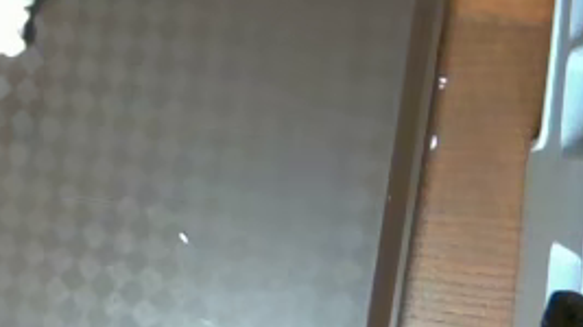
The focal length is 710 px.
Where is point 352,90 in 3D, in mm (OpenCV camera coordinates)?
(28, -36, 351)

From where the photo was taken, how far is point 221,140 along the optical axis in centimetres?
36.3

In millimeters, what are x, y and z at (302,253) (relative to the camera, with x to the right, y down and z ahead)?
(4, 44, 358)

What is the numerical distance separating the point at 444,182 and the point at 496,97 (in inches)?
1.79

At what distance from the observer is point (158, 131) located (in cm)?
36.9

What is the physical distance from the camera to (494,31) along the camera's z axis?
33.9 centimetres

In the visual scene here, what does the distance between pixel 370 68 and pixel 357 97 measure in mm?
15

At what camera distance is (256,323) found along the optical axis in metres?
0.363

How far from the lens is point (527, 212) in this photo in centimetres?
33.8

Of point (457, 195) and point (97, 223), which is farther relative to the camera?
point (97, 223)

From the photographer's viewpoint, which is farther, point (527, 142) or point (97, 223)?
point (97, 223)

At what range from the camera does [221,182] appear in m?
0.364

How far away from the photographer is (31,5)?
369 millimetres

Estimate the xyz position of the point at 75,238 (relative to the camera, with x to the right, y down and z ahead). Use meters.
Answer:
(-0.118, 0.041, 0.380)

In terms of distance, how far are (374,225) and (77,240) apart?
0.158m

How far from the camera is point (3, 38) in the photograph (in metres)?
0.366

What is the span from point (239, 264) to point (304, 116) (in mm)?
82

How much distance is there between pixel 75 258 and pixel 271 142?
126 mm

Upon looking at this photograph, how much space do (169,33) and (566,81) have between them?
0.624 feet

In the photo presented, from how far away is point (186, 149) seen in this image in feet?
1.204
